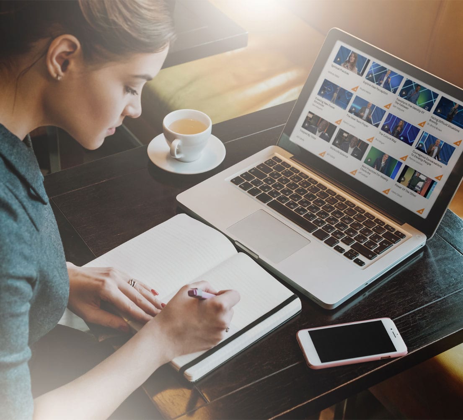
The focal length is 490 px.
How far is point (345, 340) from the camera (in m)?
0.70
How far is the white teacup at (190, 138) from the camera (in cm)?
101.5
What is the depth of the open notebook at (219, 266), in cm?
78.2
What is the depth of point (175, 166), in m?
1.03
